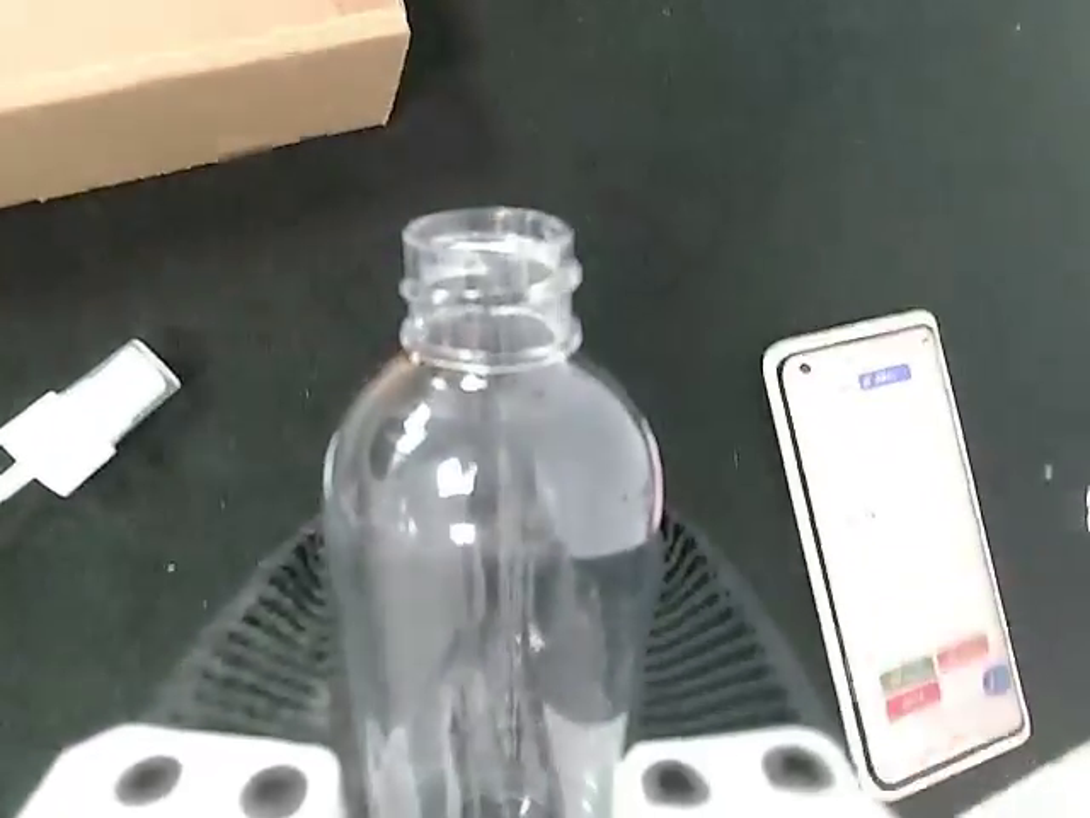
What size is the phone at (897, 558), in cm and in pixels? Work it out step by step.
True size ~ 16.8 cm
Endpoints: (843, 326), (948, 776)
Apparent size = sqrt((948 - 843)**2 + (776 - 326)**2) = 462 px
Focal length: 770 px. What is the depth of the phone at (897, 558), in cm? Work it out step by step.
Depth = focal length * true size / apparent size = 770 * 16.8 / 462 = 28.0 cm
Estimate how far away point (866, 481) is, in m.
0.281
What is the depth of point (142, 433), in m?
0.216
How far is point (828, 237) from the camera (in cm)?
28.8
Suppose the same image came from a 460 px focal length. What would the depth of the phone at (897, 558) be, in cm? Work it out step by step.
Depth = focal length * true size / apparent size = 460 * 16.8 / 462 = 16.7 cm
